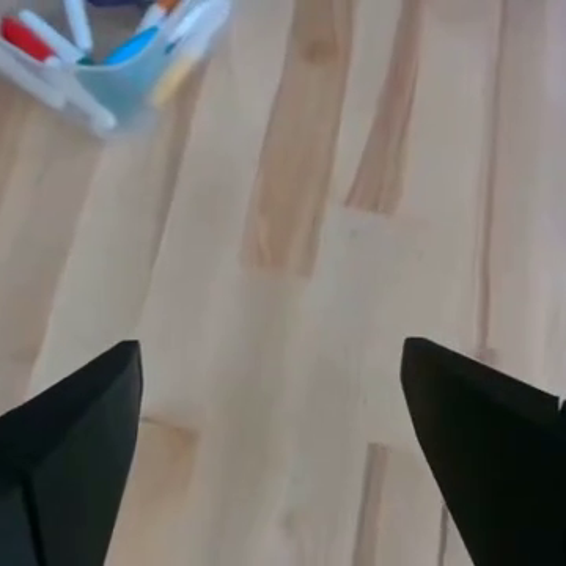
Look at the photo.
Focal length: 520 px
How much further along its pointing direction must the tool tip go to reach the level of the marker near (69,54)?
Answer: 222 millimeters
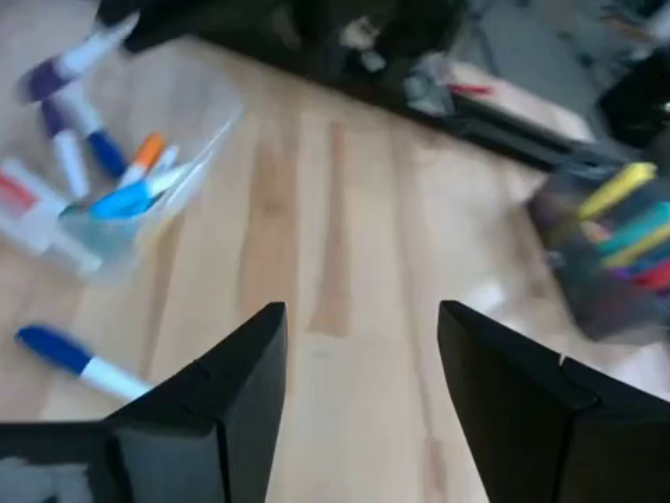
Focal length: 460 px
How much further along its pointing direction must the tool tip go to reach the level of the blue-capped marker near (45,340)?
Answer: 109 millimeters
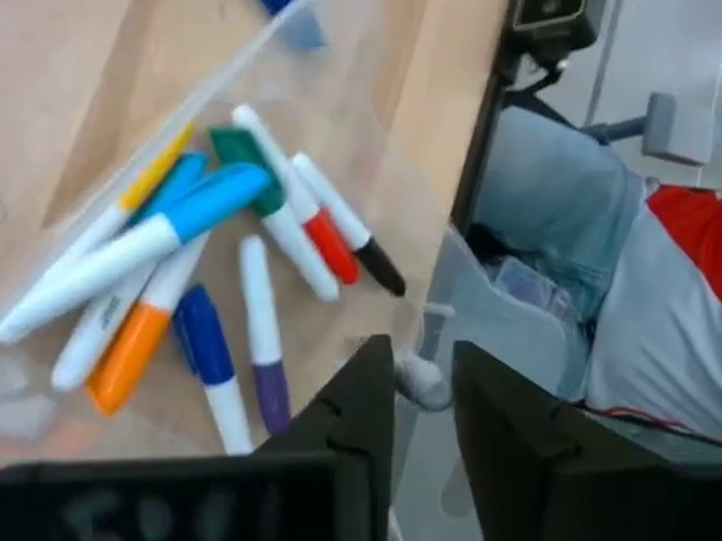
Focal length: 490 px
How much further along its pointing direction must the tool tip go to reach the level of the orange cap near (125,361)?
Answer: 41 millimeters
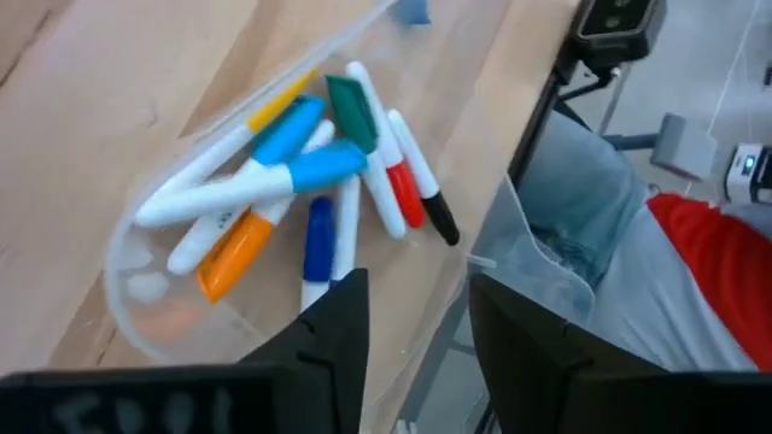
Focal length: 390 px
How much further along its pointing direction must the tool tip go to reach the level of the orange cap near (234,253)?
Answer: 37 millimeters
